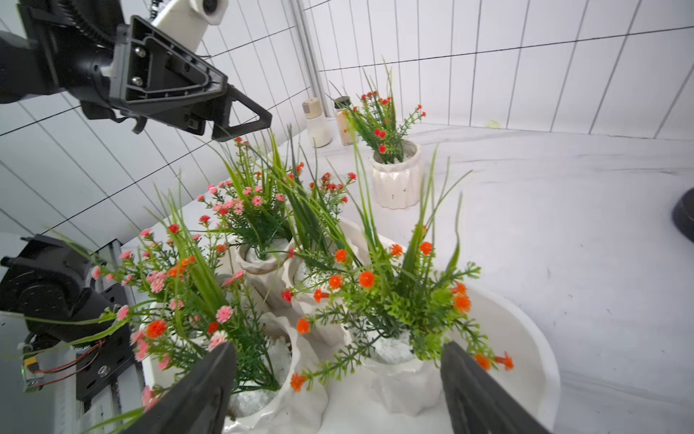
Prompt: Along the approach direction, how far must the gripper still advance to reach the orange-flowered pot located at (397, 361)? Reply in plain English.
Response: Counting only the direction the gripper points, the orange-flowered pot located at (397, 361) is ahead of the jaw tips by 2.1 in.

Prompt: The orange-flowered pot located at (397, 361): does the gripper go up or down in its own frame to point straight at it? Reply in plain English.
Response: In the gripper's own frame, pointing straight at the orange-flowered pot located at (397, 361) requires the gripper to move down.

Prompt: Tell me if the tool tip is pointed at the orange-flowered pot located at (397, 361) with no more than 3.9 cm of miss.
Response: No

